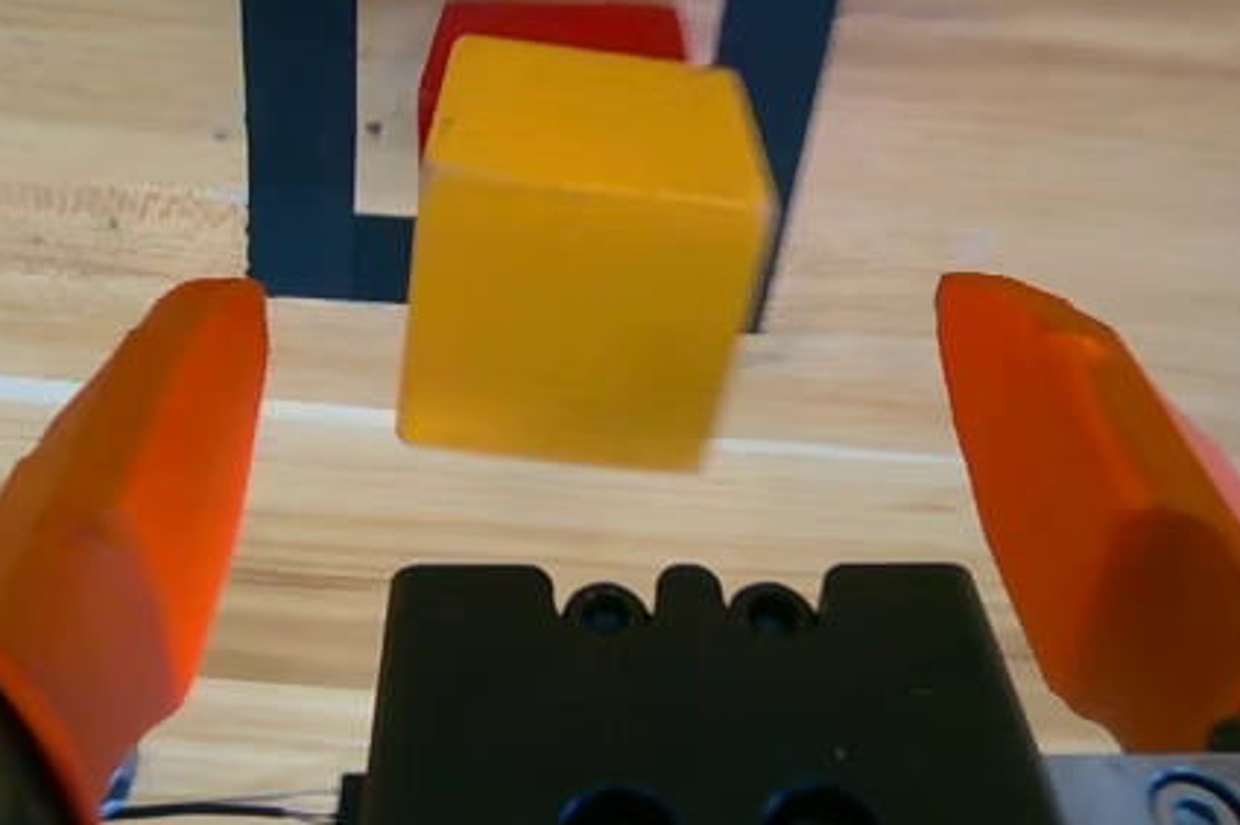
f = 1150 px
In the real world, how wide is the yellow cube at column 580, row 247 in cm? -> 3.8 centimetres
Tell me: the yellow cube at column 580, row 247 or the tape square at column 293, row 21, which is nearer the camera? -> the yellow cube
